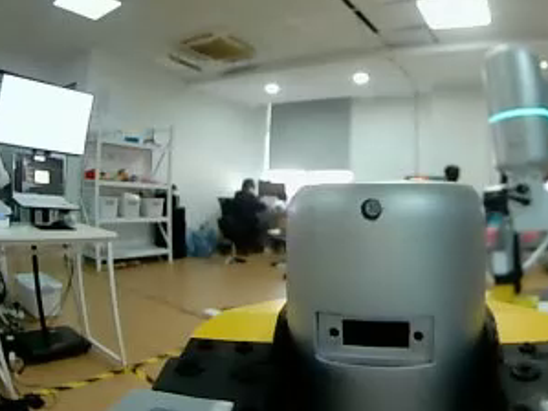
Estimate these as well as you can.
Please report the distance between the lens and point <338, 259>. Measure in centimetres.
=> about 8.1cm
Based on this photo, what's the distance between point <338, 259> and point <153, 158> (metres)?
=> about 5.438m
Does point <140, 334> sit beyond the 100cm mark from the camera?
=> yes
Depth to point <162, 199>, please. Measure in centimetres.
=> about 505.7cm
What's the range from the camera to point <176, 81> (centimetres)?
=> about 528.7cm
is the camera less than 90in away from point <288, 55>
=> no
